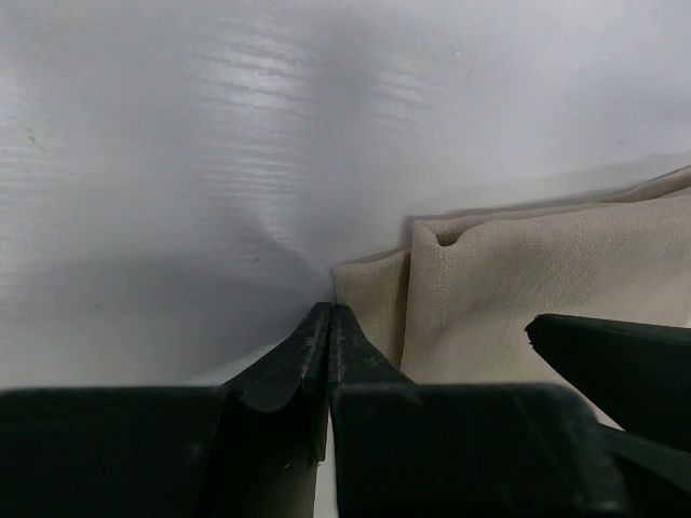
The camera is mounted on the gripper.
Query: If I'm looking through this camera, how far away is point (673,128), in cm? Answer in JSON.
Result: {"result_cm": 21.4}
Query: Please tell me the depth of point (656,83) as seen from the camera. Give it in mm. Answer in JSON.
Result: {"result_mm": 194}
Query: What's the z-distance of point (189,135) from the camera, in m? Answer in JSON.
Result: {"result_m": 0.111}
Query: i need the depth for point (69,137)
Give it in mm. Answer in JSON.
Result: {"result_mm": 99}
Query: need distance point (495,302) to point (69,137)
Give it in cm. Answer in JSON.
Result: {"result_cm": 15.4}
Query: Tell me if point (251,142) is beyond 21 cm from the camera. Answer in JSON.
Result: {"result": false}
